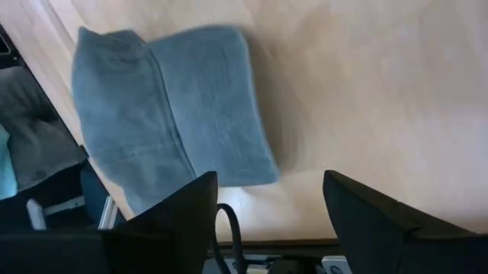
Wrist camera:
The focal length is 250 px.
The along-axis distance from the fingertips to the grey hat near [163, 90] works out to 9.2 cm.
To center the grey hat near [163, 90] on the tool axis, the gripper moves 7.3 cm to the left and 2.4 cm up.
